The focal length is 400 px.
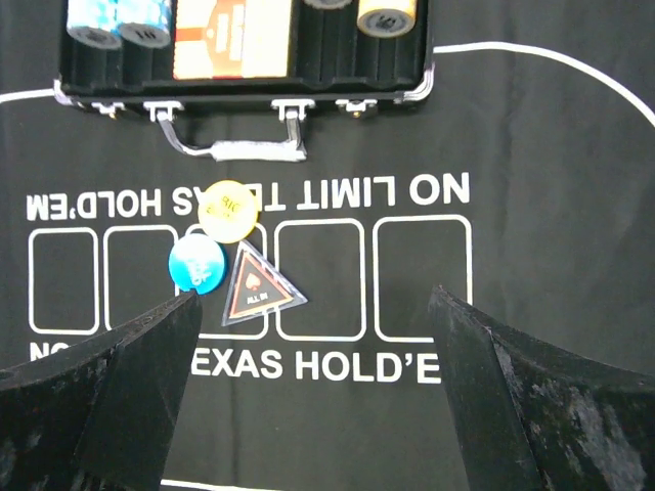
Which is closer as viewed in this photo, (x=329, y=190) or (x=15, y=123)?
(x=329, y=190)

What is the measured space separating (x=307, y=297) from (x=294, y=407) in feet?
0.293

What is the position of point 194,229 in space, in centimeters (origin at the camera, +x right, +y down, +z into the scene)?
(-11.3, -1.5, 33.6)

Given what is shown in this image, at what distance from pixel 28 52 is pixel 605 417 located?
0.488m

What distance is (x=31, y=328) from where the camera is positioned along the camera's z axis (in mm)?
365

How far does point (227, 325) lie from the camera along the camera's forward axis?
1.082ft

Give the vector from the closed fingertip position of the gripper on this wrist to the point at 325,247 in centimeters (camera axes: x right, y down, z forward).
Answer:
(0.3, -2.0, 16.6)

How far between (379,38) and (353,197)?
4.71 inches

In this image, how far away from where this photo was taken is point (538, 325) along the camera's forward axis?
0.941ft

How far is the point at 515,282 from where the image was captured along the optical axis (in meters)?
0.290

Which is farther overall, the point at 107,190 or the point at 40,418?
the point at 107,190

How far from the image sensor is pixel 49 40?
362 mm

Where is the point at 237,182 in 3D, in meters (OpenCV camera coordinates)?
(-0.076, -0.053, 0.329)

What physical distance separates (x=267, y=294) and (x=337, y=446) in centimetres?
13.1

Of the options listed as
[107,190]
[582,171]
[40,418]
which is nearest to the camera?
[40,418]

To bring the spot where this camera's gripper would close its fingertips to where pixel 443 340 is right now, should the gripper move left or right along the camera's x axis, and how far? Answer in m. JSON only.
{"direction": "right", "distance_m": 0.044}

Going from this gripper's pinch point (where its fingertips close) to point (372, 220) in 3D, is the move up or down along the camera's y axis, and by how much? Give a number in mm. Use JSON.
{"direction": "up", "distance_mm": 40}

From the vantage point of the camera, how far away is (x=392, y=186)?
306mm

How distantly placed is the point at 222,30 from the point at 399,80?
142 mm

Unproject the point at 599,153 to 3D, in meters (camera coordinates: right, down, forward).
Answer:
(0.190, -0.066, 0.280)

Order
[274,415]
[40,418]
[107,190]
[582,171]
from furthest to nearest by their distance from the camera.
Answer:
1. [107,190]
2. [274,415]
3. [582,171]
4. [40,418]

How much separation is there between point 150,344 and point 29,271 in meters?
0.344

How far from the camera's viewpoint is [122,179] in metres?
0.348

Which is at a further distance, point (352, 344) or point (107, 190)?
point (107, 190)

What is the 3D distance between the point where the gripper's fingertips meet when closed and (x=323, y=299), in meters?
0.168

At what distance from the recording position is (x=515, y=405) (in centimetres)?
8.3

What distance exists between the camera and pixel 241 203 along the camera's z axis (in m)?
0.327
